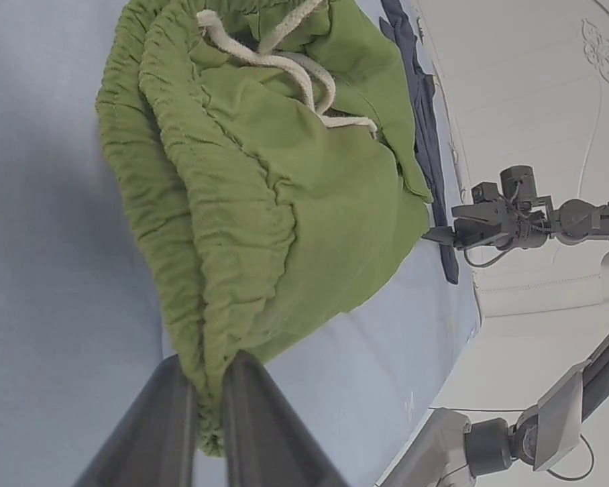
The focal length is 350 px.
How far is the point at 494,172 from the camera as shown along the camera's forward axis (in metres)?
1.001

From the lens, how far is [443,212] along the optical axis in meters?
0.654

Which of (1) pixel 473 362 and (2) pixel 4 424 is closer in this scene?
(2) pixel 4 424

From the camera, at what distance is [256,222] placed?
3.74 inches

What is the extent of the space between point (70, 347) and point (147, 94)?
8.5 centimetres

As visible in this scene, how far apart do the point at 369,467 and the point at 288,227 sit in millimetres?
288

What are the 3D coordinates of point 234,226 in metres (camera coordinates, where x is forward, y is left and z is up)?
(0.091, 0.018, 0.004)

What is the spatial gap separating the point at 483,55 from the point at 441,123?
32.4 centimetres

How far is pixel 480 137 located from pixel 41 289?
1.169 meters

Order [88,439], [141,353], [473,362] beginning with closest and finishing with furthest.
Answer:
[88,439] < [141,353] < [473,362]

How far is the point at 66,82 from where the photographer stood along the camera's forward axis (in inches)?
3.77

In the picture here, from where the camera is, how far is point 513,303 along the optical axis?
3.152ft

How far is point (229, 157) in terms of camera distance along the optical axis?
0.097m

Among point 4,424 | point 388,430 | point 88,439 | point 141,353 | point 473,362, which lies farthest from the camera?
point 473,362

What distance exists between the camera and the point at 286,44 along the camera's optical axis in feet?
0.505

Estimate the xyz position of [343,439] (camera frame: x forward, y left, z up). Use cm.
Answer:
(25.6, -3.5, -14.7)

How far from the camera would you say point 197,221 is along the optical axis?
8.8 cm

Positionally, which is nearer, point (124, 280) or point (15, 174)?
point (15, 174)

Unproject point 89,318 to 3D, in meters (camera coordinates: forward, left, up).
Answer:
(0.102, 0.070, -0.028)

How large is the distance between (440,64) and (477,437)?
3.533 ft

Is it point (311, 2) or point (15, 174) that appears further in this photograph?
point (311, 2)

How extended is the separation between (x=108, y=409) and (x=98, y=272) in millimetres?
49

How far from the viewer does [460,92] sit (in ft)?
3.456
